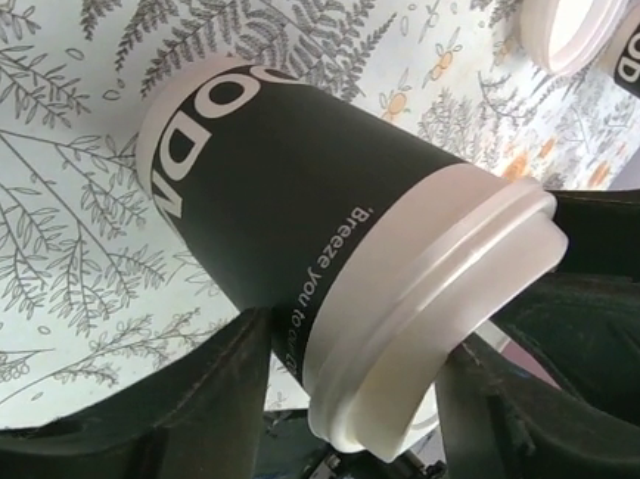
[request] Is the sign of range_to(the lid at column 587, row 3) minus range_to(the dark paper cup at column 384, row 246) negative or positive?
Options: negative | positive
[reply] positive
[request] If the lid rolls and bumps the dark paper cup, does the dark paper cup get pushed left or right as the camera sees it?
Options: right | left
[reply] left
[request] If the two objects were slid sideways until they lined up along the camera's line of sight, which would be blocked from view, the lid or the dark paper cup?
Options: the dark paper cup | the lid
[reply] the lid
[request] After turning this image 90 degrees to the left, is the lid in the bottom or top half?
Options: top | bottom
[reply] top
